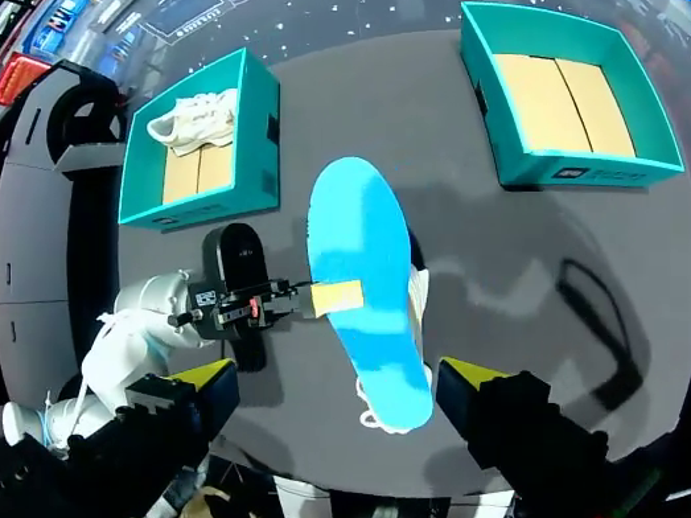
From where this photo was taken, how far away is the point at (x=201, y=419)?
0.070m

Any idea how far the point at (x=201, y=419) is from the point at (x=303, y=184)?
0.472m

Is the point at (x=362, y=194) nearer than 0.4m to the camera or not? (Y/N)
Y

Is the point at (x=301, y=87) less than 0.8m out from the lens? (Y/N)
Y

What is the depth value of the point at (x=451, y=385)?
0.100m

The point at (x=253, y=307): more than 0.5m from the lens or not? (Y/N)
N

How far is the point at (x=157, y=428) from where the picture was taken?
0.050m

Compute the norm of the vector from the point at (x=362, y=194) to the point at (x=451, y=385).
0.166m

